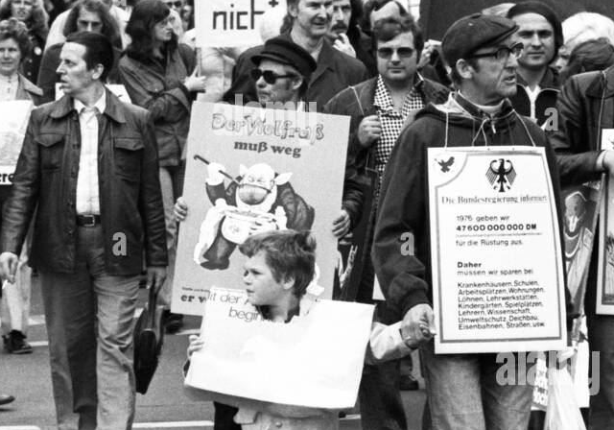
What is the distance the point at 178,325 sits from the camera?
13.2m

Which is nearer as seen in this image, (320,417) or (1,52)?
(320,417)

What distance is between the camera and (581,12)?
9946mm

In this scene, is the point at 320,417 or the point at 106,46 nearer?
the point at 320,417

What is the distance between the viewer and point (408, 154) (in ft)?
22.4

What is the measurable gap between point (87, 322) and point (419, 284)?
3.06m

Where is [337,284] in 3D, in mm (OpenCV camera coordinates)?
(127, 293, 9014)

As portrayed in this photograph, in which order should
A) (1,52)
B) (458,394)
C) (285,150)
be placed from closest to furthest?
(458,394) → (285,150) → (1,52)

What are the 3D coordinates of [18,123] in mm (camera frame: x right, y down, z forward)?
(-1558, -495, 11486)

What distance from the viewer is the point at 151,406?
35.1 ft

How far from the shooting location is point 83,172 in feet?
30.7

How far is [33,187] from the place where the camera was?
370 inches

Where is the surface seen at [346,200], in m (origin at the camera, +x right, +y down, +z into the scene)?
(0.17, -0.06, 9.01)

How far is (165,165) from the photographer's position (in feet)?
40.6

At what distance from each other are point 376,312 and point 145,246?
1.06m

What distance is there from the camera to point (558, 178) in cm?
702

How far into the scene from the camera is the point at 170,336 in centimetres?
1299

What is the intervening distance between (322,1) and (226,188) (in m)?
1.52

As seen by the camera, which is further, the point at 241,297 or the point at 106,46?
the point at 106,46

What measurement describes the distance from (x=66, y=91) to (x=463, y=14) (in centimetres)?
185

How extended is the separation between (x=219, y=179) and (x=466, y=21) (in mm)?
2234

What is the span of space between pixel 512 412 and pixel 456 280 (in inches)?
17.7

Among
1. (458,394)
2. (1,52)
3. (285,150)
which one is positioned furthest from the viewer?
(1,52)
